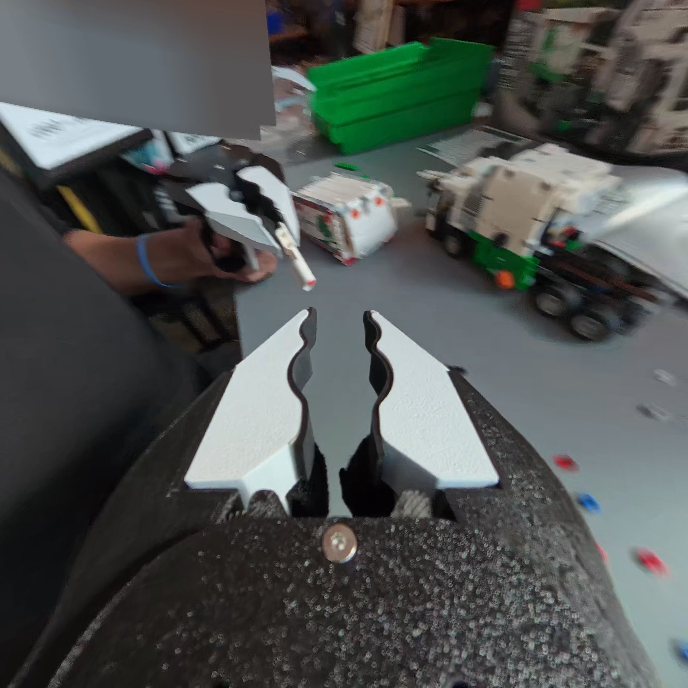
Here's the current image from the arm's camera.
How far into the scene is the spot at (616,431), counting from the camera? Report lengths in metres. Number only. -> 0.19
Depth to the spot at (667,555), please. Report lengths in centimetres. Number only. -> 15
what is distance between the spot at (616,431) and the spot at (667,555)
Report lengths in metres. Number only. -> 0.07
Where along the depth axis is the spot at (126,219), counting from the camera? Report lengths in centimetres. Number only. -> 60
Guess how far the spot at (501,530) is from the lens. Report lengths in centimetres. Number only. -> 5
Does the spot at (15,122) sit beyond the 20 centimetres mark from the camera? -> Yes.
